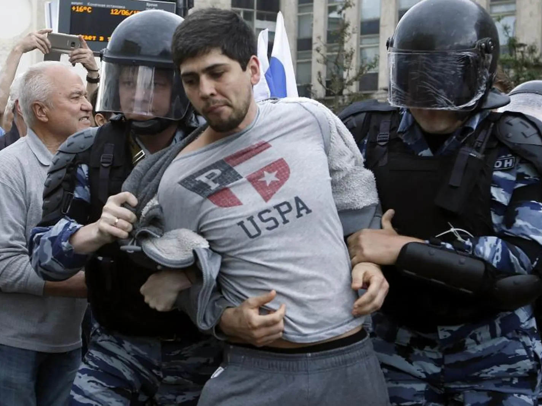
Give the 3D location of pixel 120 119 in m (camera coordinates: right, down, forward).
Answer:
(-0.54, -0.30, 3.62)

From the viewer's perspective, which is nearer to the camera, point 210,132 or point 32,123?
point 210,132

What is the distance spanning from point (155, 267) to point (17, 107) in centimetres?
267

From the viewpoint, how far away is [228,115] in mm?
2967

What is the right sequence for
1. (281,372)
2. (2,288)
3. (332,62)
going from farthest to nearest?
(332,62) > (2,288) > (281,372)

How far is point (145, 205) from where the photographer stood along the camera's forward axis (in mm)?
3042

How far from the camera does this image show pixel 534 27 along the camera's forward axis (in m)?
33.9

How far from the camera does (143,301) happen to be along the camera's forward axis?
11.4 feet

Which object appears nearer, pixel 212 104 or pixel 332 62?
pixel 212 104

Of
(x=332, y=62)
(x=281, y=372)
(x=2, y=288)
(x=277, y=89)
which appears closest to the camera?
(x=281, y=372)

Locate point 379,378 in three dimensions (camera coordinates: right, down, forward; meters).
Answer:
(0.33, 0.54, 3.09)

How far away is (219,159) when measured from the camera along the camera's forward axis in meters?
3.01

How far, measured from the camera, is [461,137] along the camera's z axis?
350 cm

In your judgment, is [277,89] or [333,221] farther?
[277,89]

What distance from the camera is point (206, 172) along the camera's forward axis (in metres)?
3.00

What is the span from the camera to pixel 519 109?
15.0ft

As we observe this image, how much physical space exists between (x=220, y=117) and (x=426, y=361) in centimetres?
119

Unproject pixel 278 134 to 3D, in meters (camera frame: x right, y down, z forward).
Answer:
(0.02, -0.21, 3.05)

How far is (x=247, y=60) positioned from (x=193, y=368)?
118 centimetres

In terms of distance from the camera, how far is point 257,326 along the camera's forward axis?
283cm

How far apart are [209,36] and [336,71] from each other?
33709 millimetres

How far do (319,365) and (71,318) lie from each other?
1.85m

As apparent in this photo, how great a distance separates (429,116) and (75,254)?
1.29 metres
